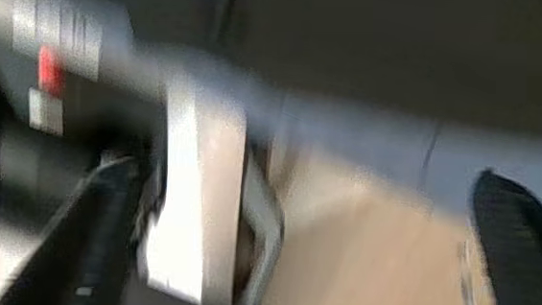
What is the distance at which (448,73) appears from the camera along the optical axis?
24.1 cm

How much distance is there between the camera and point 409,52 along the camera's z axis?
24.1 centimetres

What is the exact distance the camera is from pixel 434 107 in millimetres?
246

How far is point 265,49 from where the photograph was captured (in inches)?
9.86

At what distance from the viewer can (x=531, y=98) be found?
0.239 metres

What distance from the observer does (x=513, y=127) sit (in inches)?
9.58

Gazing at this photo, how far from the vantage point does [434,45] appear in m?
0.238

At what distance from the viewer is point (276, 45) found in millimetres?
250

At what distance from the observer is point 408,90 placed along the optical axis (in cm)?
24.7
